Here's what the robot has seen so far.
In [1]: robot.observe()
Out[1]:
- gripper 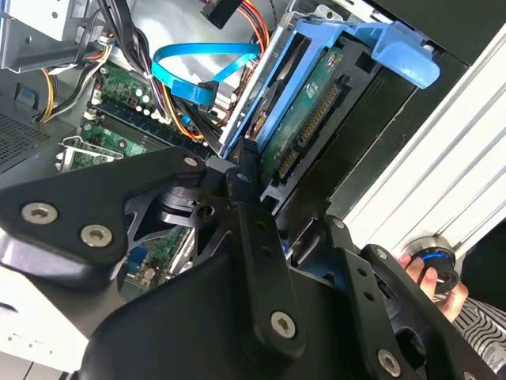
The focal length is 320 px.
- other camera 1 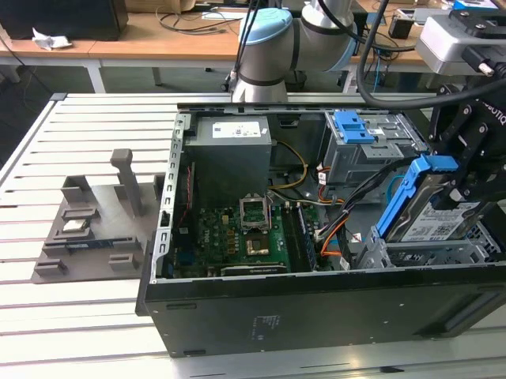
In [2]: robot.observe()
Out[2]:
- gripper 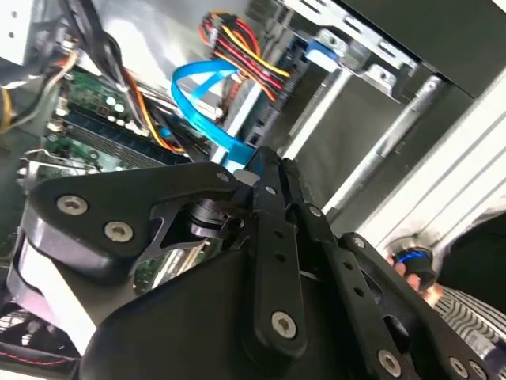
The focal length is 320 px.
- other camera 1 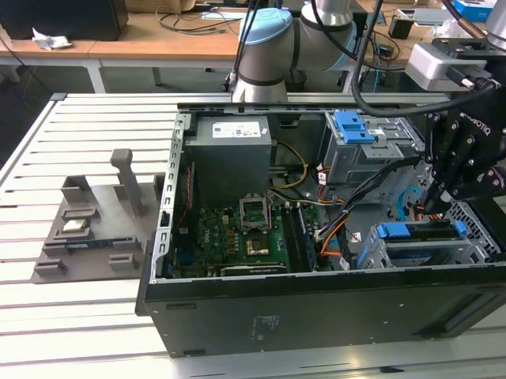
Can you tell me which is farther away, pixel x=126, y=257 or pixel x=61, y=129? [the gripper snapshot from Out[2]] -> Pixel x=61, y=129
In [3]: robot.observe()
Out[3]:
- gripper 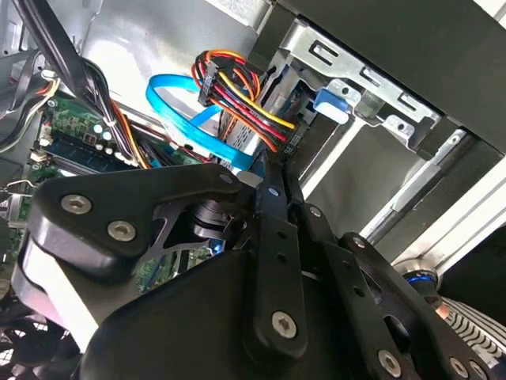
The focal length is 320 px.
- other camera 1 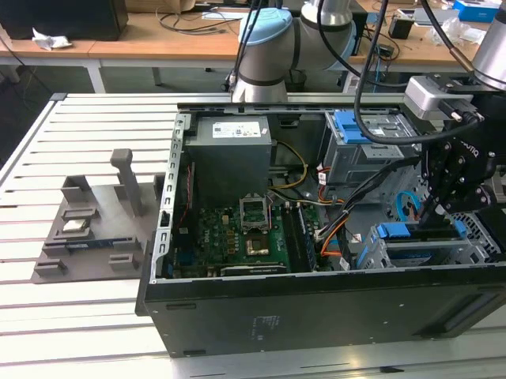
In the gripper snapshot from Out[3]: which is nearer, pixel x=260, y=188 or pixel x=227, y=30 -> Pixel x=260, y=188
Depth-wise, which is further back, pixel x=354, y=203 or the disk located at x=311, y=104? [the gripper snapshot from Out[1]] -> Pixel x=354, y=203
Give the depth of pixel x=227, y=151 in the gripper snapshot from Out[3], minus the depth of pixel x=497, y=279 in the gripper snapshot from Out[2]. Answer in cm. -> -50.1 cm
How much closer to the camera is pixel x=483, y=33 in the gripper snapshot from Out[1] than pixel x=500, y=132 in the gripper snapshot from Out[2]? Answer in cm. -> 20.6 cm
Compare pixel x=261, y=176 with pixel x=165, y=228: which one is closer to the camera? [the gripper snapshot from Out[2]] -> Pixel x=165, y=228
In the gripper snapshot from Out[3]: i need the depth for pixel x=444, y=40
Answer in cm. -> 11.9 cm
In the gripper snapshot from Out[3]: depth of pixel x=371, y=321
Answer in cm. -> 7.5 cm
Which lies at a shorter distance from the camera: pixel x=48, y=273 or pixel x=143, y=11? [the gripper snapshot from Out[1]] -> Pixel x=48, y=273
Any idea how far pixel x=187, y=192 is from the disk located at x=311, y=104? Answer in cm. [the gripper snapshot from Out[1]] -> 5.7 cm
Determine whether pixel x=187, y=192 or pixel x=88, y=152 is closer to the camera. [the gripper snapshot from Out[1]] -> Pixel x=187, y=192
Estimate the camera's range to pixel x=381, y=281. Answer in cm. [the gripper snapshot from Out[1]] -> 10.9 cm
